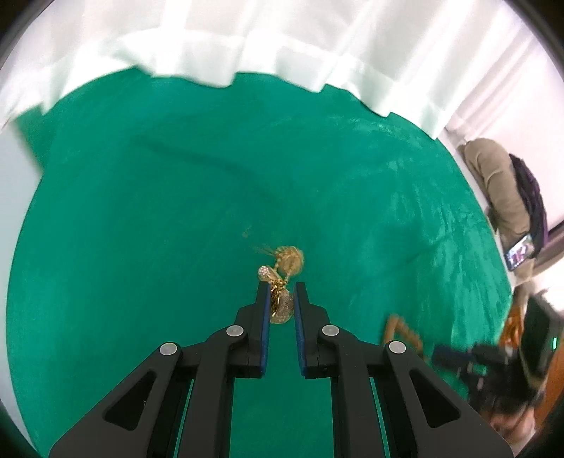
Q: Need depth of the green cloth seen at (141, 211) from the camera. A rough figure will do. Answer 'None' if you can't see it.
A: 163 mm
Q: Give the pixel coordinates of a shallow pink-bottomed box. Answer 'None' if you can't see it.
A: None
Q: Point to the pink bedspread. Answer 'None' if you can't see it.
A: None
